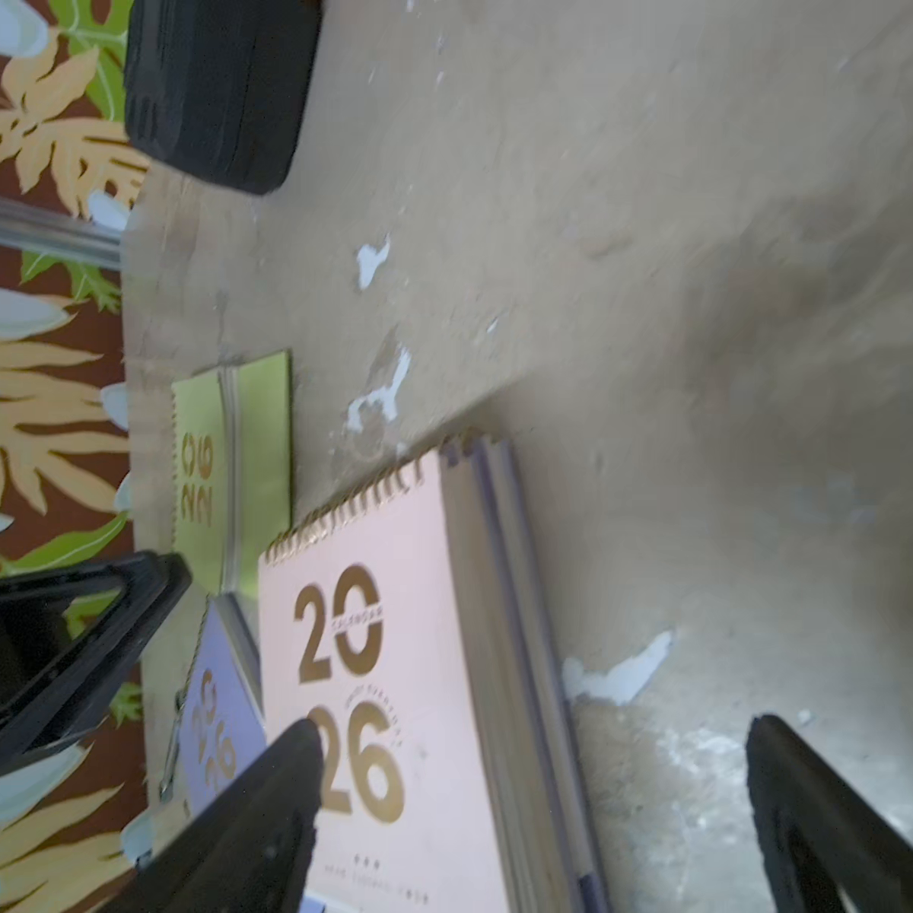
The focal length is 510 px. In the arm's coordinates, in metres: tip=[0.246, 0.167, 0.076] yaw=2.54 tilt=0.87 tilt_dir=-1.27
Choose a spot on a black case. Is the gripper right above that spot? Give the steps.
Black case: at (217, 62)
Where the gripper would land: (699, 655)
Gap right in the image: about -0.244 m
Gap up in the image: about 0.252 m
Image right, in the arm's axes = (cos(yaw), sin(yaw)) = (cos(2.54), sin(2.54)) = (-0.824, 0.566)
Image up, in the arm's axes = (-sin(yaw), cos(yaw)) = (-0.566, -0.824)
Move = gap right * image right + gap up * image up = -0.244 * (-0.824, 0.566) + 0.252 * (-0.566, -0.824) = (0.058, -0.346) m
Goal = tip + move = (0.246, 0.167) + (0.058, -0.346) = (0.304, -0.179) m
Distance to move = sqrt(0.058^2 + (-0.346)^2) = 0.351 m
Lined up (within 0.02 m)? 0.351 >= 0.02, so no
